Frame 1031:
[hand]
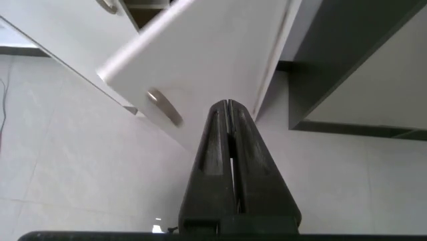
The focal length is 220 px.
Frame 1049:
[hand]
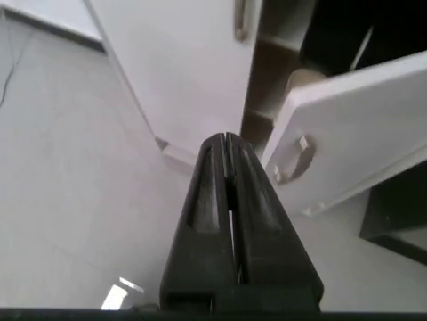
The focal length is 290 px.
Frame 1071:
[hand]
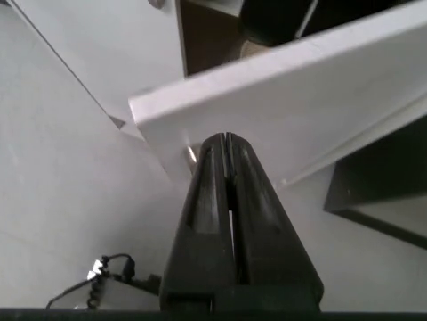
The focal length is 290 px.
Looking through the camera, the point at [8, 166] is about 89.3 cm away.
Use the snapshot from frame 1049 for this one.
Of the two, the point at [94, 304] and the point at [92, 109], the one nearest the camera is the point at [94, 304].
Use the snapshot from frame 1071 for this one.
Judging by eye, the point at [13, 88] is 97.1 cm from the camera.
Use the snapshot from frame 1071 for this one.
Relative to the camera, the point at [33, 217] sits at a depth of 85.5 cm.
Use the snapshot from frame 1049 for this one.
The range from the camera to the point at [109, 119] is 105.7 cm.
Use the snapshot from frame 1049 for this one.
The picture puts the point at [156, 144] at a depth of 101.0 cm.
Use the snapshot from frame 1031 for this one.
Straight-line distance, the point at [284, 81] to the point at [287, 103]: 10.9 cm.
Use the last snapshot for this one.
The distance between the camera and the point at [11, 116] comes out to 94.5 cm.
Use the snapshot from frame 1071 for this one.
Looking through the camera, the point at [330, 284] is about 81.2 cm away.
